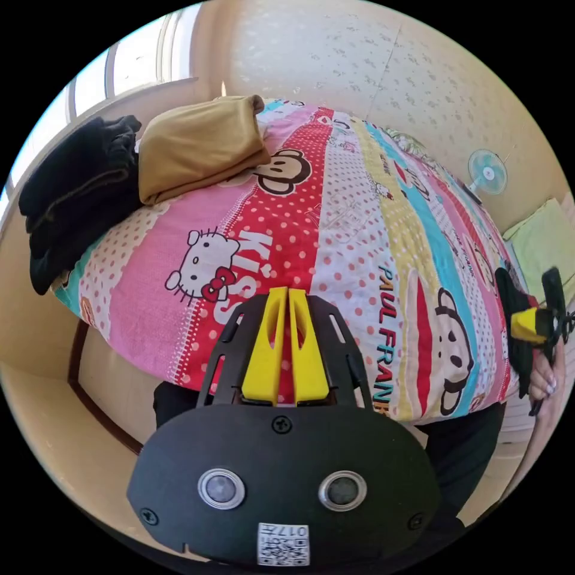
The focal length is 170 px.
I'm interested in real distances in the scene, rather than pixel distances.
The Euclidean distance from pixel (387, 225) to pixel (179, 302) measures 0.317 m.
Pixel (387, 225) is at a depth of 0.246 m.
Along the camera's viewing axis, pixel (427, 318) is 0.181 m out.
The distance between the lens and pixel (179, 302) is 0.148 m.
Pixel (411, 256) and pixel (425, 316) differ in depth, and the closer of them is pixel (425, 316).
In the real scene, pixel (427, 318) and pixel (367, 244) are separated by 0.132 m, point to point.
